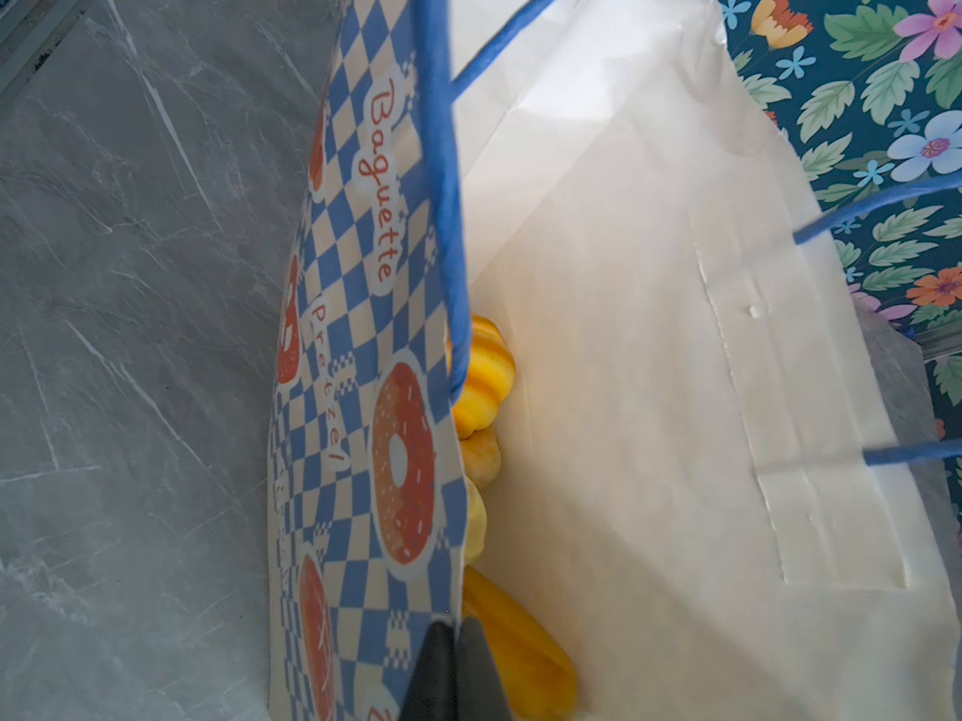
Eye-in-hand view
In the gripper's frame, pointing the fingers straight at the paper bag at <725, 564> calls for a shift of 4.2 inches to the right and 2.7 inches down.
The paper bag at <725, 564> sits 7.8 inches from the camera.
